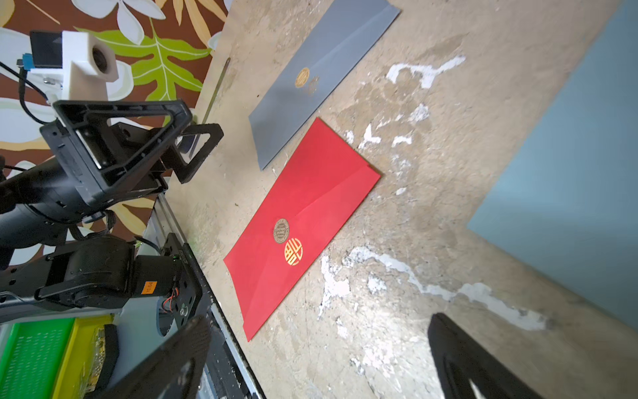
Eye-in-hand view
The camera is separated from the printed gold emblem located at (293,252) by 0.230 m.
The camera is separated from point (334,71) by 0.246 m.
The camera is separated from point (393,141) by 0.186 m.
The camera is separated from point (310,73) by 0.273 m.
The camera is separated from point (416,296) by 0.151 m.
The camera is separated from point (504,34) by 0.148 m.
